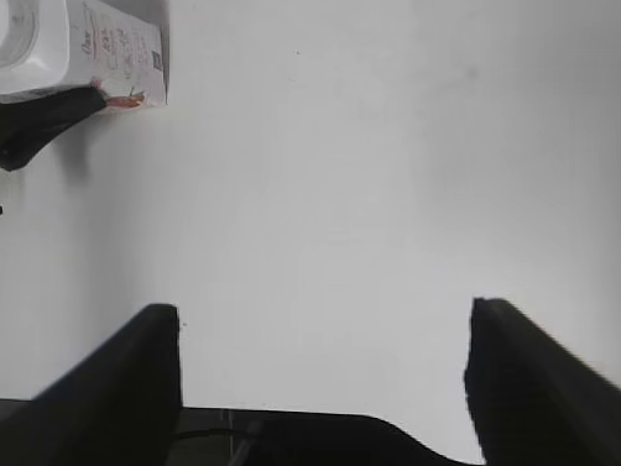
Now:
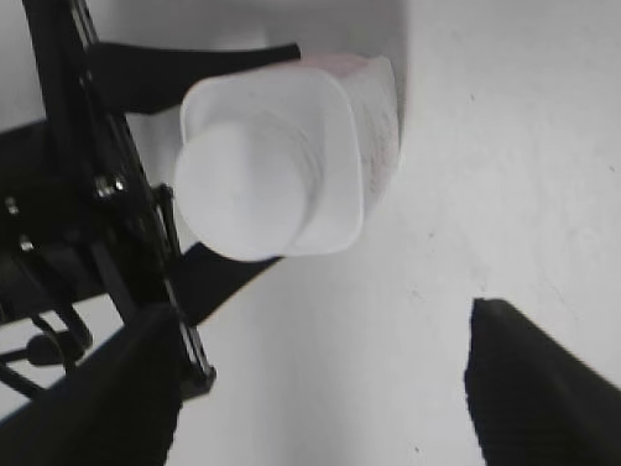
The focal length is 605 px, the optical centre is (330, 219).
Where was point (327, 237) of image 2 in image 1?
[45, 42]
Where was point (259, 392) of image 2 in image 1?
[76, 294]
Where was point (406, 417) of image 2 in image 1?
[178, 296]
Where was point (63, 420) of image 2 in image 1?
on the gripper
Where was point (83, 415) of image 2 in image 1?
on the gripper
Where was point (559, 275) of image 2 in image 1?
[268, 155]
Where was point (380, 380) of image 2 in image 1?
[160, 265]
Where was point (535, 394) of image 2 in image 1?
on the gripper
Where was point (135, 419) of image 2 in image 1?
on the gripper
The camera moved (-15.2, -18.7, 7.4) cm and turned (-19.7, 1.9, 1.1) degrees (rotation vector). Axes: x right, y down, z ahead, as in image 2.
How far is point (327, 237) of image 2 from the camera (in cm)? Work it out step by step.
Match in image 1: (45, 42)
Lens distortion: small
Without the rotation = (45, 42) rotated by (19.7, -1.9, -1.1) degrees = (-43, -220)
Shift in y = -220 - 237 = -457 px
Pixels from centre = -220 - 219 = -439 px
Depth = (focal length * move down - pixels from centre * move ahead) / shift = (605 * (-18.7) - (-439) * 7.4) / (-457) = (-11313.5 - (-3248.6)) / (-457) = -8064.9 / (-457) = 17.6 cm
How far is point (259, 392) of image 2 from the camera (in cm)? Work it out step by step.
Match in image 1: (76, 294)
Lens distortion: small
Without the rotation = (76, 294) rotated by (19.7, -1.9, -1.1) degrees = (47, 88)
Shift in y = 88 - 392 = -304 px
Pixels from centre = 88 - 219 = -131 px
Depth = (focal length * move down - pixels from centre * move ahead) / shift = (605 * (-18.7) - (-131) * 7.4) / (-304) = (-11313.5 - (-969.4)) / (-304) = -10344.1 / (-304) = 34.0 cm
